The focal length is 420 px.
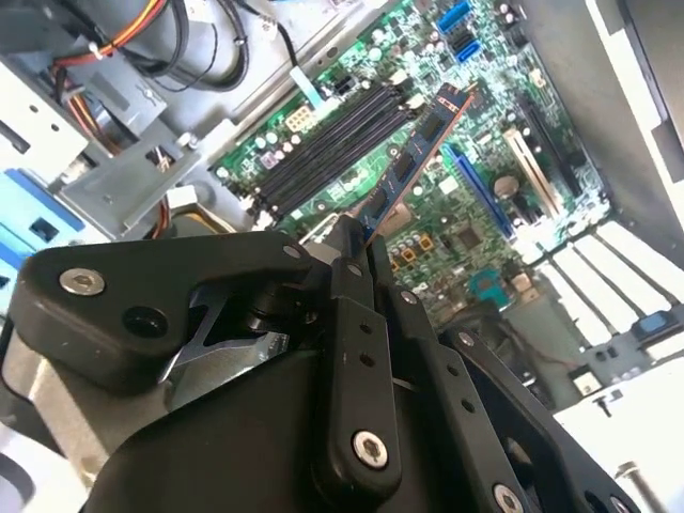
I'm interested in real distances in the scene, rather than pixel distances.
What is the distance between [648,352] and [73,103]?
1.385 ft

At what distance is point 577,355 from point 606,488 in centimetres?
23.9

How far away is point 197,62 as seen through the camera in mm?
316

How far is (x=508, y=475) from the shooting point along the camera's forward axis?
6.9 centimetres

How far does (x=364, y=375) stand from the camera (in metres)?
0.077

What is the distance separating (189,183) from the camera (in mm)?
358

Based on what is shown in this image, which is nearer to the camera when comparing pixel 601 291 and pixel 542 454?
pixel 542 454

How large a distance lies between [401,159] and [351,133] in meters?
0.185

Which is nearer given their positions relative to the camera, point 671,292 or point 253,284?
point 253,284

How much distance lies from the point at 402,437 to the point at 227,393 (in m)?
0.032

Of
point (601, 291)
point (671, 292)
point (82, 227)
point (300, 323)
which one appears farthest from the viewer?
point (601, 291)

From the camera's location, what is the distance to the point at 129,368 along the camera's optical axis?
2.53 inches

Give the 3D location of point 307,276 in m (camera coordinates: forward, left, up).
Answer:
(0.108, 0.009, -0.005)

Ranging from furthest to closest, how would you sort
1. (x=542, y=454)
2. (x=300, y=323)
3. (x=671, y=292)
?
(x=671, y=292) → (x=300, y=323) → (x=542, y=454)

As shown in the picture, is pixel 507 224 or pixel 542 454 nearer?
pixel 542 454

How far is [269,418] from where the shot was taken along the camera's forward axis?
0.068 meters

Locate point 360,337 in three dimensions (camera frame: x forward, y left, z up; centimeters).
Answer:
(8.6, -0.4, -1.7)

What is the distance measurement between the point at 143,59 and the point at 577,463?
0.334 metres

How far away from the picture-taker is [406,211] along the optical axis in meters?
0.358

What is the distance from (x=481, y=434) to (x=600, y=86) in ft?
0.848

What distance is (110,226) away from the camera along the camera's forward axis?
219mm

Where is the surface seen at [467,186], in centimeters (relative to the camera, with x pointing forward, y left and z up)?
(35.0, -10.5, 5.8)

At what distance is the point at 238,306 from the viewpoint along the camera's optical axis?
103 millimetres
